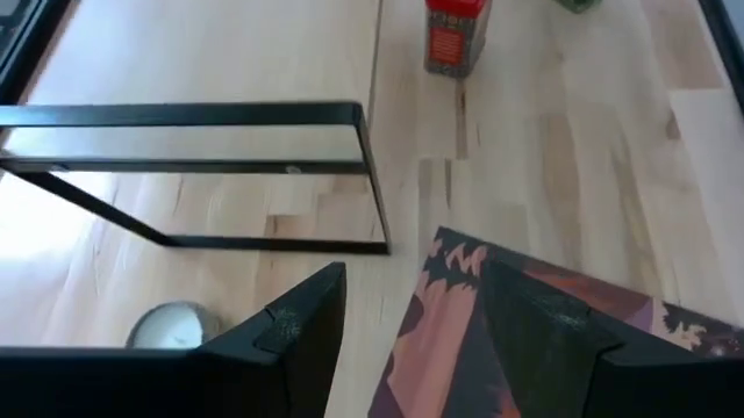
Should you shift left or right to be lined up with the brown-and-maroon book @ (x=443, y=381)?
right
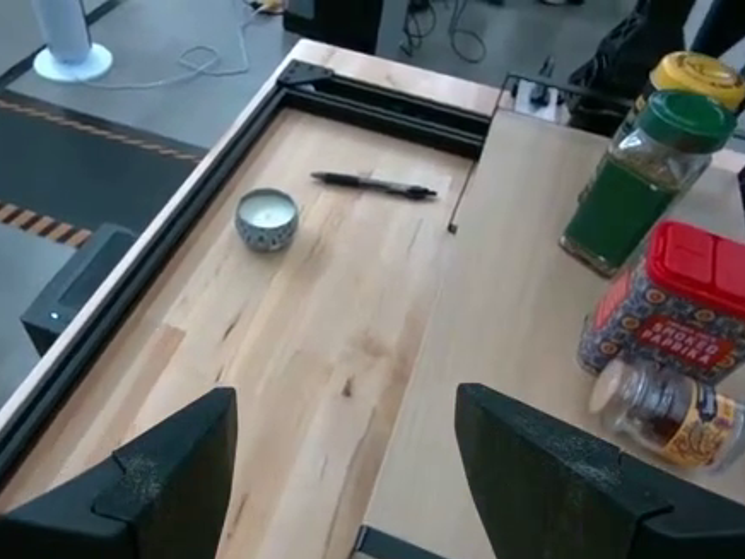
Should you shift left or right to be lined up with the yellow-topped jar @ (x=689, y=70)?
right
